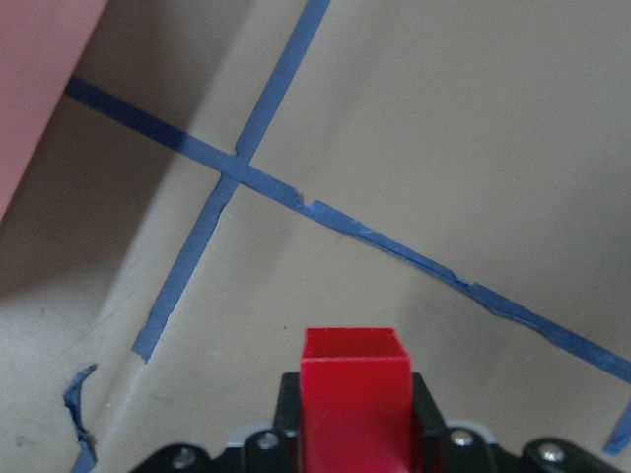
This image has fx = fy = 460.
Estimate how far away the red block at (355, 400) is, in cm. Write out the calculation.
Actual size ≈ 3.2 cm
Endpoints: (301, 400), (411, 400)
Size in the image = 411 − 301 = 110 px
Distance = focal length × actual size / size in the image = 460 × 3.2 / 110 = 13.4 cm
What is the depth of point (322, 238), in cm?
22.7
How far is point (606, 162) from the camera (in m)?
0.227
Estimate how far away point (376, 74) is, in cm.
22.3
